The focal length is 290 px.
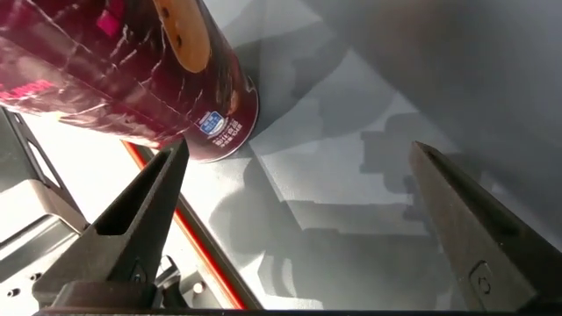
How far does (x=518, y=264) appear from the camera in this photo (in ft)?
0.224

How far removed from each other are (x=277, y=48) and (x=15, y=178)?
35.1 cm

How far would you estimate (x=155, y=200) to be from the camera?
90 mm

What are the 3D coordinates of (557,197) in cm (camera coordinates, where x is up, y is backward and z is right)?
(-2.4, -16.5, 16.2)

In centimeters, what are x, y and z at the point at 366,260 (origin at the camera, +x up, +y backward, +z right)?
(-6.4, -17.6, 5.5)

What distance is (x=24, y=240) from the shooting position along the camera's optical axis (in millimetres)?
321

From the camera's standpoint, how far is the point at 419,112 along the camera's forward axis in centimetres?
18.6

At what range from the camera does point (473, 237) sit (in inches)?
3.23

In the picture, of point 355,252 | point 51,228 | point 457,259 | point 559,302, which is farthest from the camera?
point 51,228

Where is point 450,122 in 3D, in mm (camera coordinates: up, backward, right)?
(22, -181, 110)

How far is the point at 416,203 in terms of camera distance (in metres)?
0.178

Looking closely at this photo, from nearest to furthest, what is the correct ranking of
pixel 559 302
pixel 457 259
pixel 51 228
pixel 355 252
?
pixel 559 302 < pixel 457 259 < pixel 355 252 < pixel 51 228

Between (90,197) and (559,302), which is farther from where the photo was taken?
(90,197)

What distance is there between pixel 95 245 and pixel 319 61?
17.9 centimetres

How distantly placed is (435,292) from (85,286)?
17.7 cm

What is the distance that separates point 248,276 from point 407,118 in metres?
0.145

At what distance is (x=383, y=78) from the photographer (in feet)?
0.638

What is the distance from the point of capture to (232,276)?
0.186 metres

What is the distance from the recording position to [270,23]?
217mm

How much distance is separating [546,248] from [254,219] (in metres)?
0.146

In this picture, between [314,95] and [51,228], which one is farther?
[51,228]

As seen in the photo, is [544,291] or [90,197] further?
[90,197]

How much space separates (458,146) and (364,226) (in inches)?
3.06
